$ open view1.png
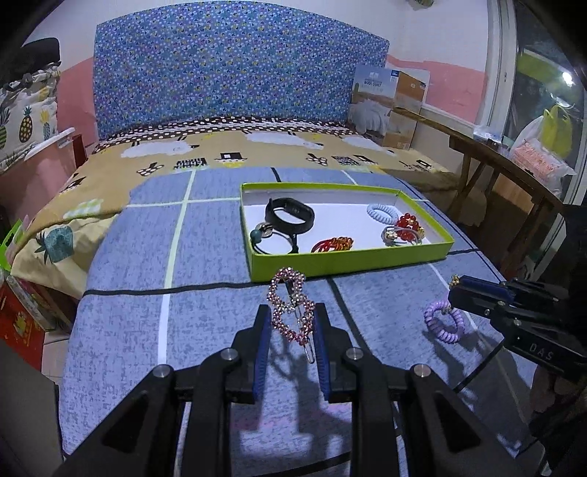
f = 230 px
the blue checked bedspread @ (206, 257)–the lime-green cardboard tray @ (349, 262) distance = 147 mm
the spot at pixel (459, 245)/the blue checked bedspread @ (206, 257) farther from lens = the spot at pixel (459, 245)
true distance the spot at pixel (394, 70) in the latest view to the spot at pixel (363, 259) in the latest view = 1334 mm
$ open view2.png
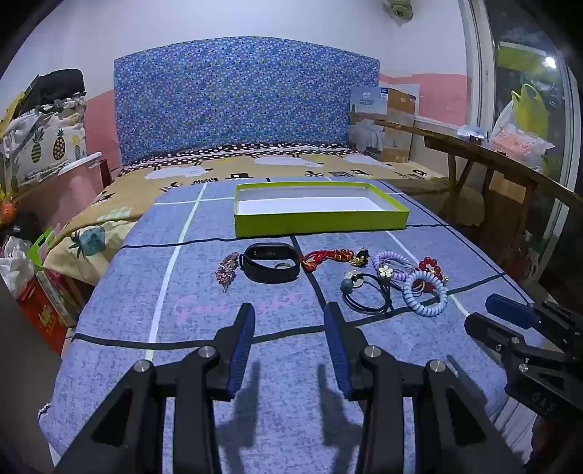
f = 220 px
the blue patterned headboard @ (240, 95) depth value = 1189 mm
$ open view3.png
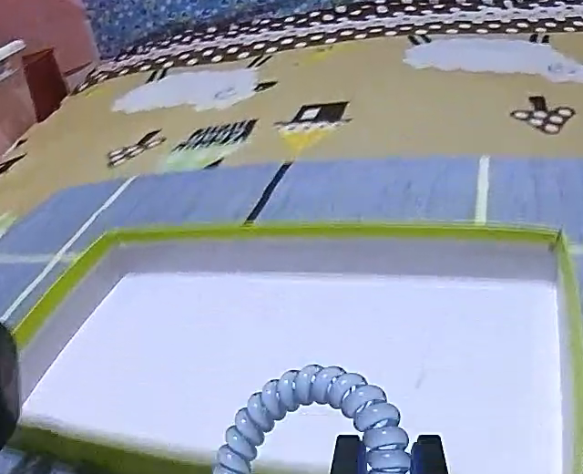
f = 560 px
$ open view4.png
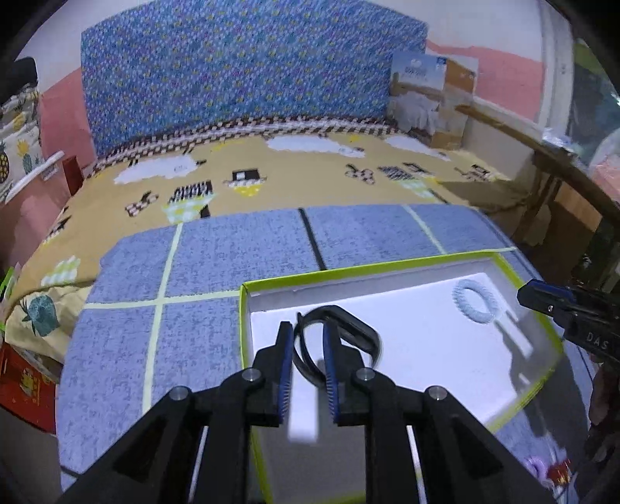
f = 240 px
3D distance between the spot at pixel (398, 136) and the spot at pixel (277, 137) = 636 mm
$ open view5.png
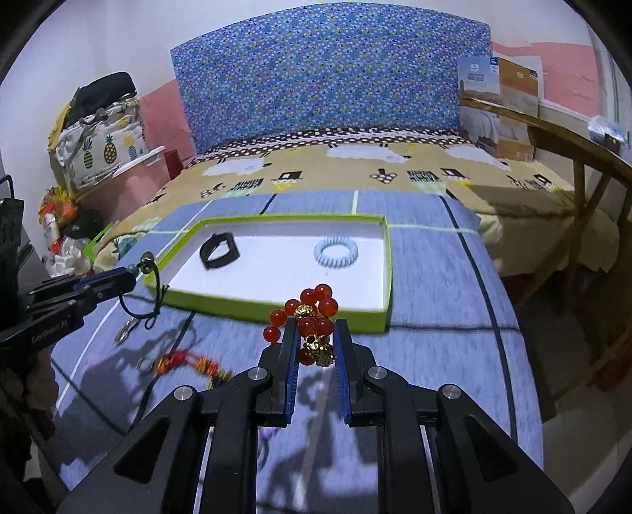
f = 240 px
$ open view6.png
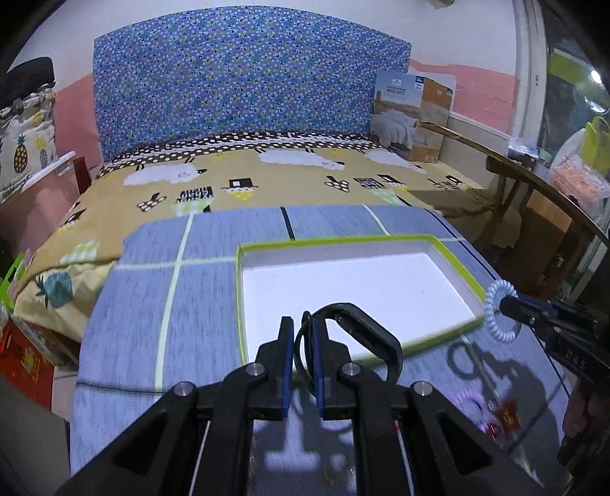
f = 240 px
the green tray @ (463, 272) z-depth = 259 mm
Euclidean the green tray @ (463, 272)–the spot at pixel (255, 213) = 328 mm
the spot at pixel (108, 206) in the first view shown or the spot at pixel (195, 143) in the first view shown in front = the spot at pixel (108, 206) in the first view shown
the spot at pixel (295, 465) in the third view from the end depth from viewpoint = 104 mm
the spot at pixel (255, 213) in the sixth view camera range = 376 mm
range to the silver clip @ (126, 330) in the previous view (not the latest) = 228 mm
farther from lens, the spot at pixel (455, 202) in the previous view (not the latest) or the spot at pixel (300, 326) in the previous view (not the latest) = the spot at pixel (455, 202) in the previous view (not the latest)
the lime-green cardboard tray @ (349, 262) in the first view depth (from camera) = 219 mm
